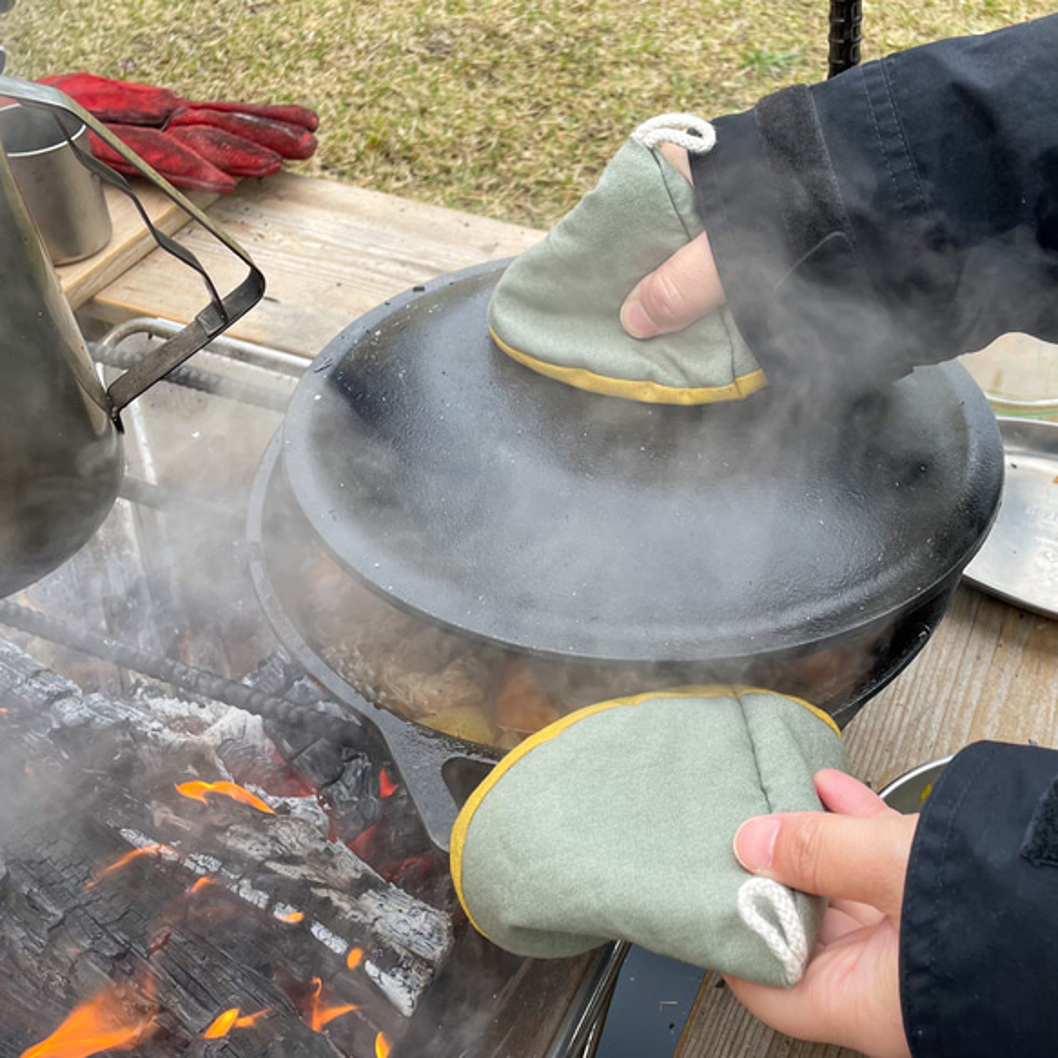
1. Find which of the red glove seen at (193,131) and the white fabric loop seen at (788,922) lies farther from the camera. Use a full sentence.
Of the red glove seen at (193,131) and the white fabric loop seen at (788,922), the one with the larger depth is the red glove.
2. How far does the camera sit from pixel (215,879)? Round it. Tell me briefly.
In camera coordinates, pixel (215,879) has a depth of 0.62 meters.
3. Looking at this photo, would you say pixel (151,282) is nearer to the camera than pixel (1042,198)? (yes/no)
no
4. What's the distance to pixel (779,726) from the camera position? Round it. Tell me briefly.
Pixel (779,726) sits 0.54 meters from the camera.
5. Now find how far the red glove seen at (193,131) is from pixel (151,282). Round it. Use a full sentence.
Taking depth into account, pixel (151,282) and the red glove seen at (193,131) are 0.14 meters apart.
